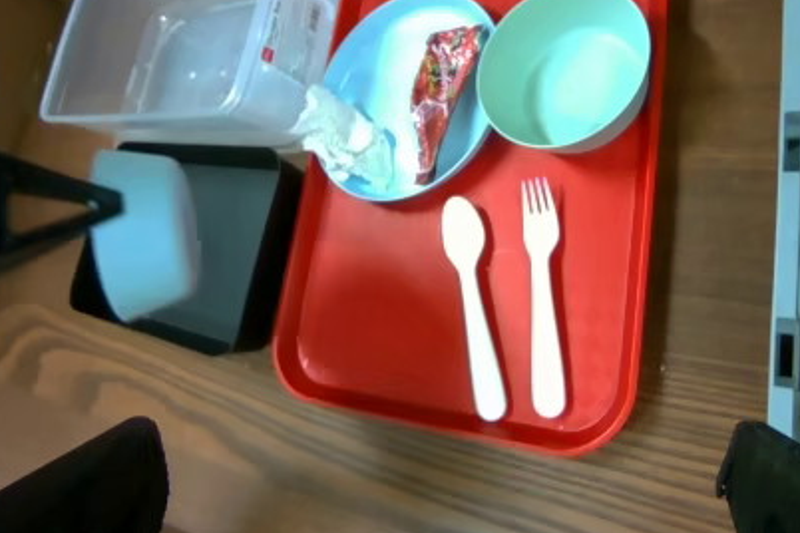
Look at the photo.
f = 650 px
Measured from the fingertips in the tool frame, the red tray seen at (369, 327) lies 62 mm left, 217 mm down and 350 mm forward.
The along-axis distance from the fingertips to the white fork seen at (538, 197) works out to 345 mm.
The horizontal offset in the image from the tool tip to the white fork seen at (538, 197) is 62 mm right.
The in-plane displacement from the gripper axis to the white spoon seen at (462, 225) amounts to 10 mm right and 132 mm down.
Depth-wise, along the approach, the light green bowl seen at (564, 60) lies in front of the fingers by 402 mm.
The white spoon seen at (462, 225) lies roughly 379 mm from the fingertips.
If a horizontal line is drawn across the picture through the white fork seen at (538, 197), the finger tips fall below it.
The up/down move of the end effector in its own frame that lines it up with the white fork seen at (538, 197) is 105 mm down.
